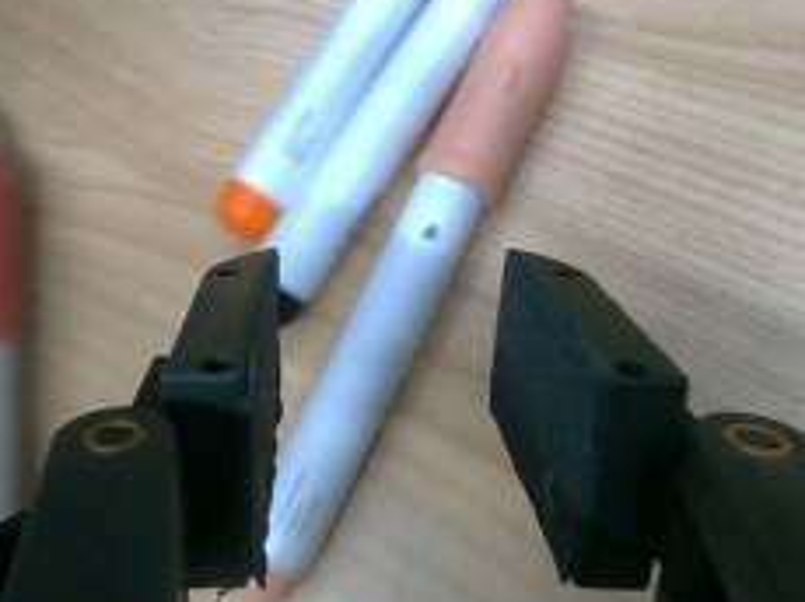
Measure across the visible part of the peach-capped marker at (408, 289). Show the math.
Real span ≈ 1.4 cm
Edges: (373, 273), (436, 303)
Span in pixels = sqrt((436 - 373)^2 + (303 - 273)^2) = 70 px
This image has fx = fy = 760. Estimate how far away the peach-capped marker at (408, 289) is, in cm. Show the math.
Depth = focal length * real span / span in pixels = 760 * 1.4 / 70 = 15.2 cm
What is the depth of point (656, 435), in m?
0.073
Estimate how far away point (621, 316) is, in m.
0.084
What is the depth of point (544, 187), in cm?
15.8
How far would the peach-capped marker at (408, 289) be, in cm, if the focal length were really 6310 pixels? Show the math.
Depth = focal length * real span / span in pixels = 6310 * 1.4 / 70 = 126.2 cm
